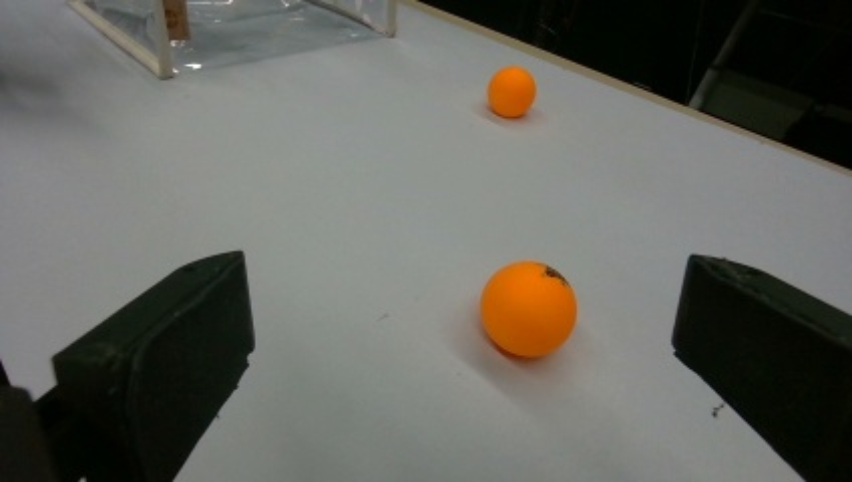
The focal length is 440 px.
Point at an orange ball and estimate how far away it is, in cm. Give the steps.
Position in the image: (527, 304)
Edges: (481, 309), (575, 309)
Apparent size = 575 - 481 = 94 px
Actual size ≈ 3.7 cm
Depth = focal length × actual size / apparent size = 440 × 3.7 / 94 = 17.3 cm
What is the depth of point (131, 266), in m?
0.20
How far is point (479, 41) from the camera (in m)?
0.51
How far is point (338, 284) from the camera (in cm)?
20.7
